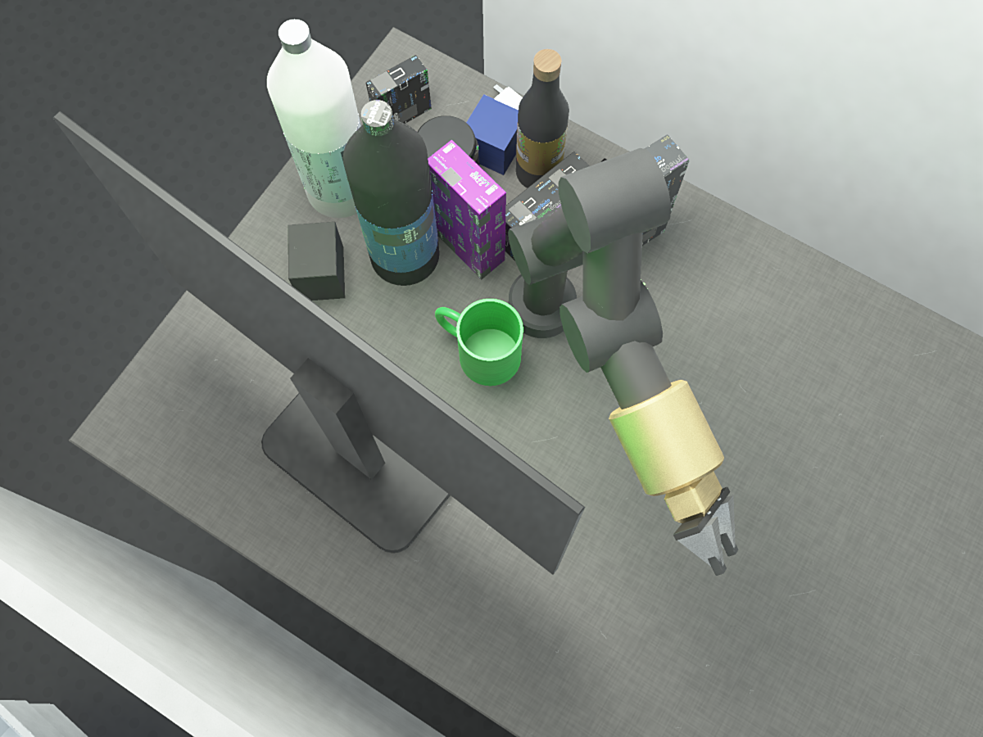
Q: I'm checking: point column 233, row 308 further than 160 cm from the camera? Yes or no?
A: no
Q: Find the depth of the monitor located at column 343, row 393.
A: Close to 88.9 cm.
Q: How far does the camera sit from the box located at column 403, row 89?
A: It's roughly 123.7 cm from the lens.
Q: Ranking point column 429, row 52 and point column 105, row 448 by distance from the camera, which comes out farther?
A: That would be point column 429, row 52.
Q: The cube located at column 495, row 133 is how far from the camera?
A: Estimated at 122.9 cm.
